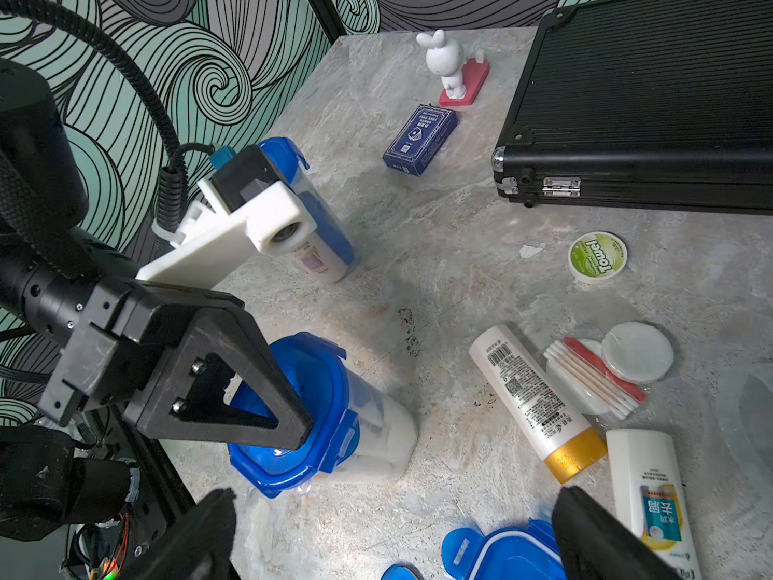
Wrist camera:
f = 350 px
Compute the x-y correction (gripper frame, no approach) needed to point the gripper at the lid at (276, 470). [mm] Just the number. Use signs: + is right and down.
(-64, +78)

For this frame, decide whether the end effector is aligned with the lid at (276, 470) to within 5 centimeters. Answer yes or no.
no

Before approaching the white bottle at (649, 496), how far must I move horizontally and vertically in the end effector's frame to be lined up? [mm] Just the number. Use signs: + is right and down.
(+175, +123)

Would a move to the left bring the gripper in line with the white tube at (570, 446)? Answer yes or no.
no

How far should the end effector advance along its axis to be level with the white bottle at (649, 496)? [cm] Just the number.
9.6

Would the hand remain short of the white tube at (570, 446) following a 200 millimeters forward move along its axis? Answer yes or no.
no

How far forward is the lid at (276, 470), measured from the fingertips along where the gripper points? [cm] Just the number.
7.6

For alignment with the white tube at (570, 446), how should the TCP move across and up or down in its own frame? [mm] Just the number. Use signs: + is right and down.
(+132, +111)

